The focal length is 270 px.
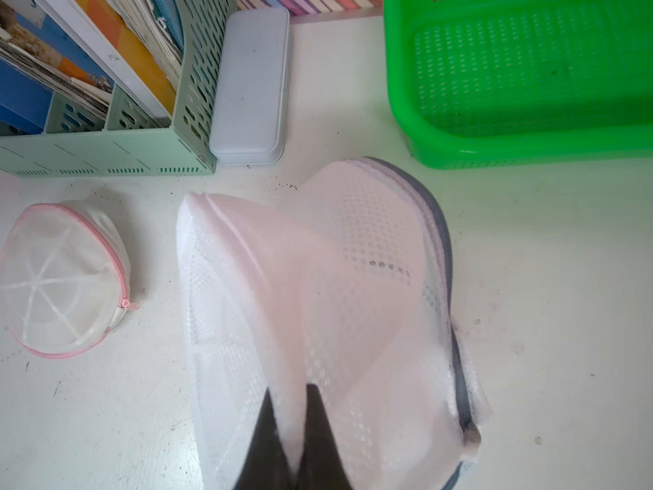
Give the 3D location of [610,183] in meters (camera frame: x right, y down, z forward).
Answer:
(0.286, -0.058, 0.311)

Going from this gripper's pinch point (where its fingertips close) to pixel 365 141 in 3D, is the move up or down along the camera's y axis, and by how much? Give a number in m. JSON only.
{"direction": "up", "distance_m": 0.169}

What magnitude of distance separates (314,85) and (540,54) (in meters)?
0.265

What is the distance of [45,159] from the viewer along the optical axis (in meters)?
0.323

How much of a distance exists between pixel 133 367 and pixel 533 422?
0.417 meters

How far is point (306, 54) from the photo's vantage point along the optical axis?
14.93 inches

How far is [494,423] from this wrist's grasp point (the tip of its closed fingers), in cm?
26.1

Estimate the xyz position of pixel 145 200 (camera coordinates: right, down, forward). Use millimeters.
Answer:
(-247, -56, 349)

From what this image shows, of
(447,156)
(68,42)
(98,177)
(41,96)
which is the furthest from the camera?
(98,177)

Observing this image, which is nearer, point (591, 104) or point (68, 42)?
point (68, 42)

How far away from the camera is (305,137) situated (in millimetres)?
351

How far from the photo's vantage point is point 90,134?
27.0 cm

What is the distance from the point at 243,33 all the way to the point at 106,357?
42.4 cm

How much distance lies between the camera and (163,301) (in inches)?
12.52

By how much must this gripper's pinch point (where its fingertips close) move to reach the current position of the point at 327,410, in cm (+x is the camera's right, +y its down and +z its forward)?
(1.0, 0.9, 1.1)

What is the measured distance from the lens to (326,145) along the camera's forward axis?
346 mm

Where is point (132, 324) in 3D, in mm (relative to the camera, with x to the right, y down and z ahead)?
(-240, 91, 315)

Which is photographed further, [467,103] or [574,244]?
[467,103]

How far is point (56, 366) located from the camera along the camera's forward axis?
1.017 ft

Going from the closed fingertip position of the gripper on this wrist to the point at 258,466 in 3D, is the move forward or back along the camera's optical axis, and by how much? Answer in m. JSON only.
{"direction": "back", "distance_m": 0.035}

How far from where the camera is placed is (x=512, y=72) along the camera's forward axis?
1.123 ft

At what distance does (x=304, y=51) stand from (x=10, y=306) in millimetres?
465

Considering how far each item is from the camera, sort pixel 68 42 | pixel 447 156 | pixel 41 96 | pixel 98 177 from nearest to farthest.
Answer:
pixel 447 156 < pixel 68 42 < pixel 41 96 < pixel 98 177

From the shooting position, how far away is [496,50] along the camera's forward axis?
0.350m

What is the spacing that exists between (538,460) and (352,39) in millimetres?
476

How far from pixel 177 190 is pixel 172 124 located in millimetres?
106
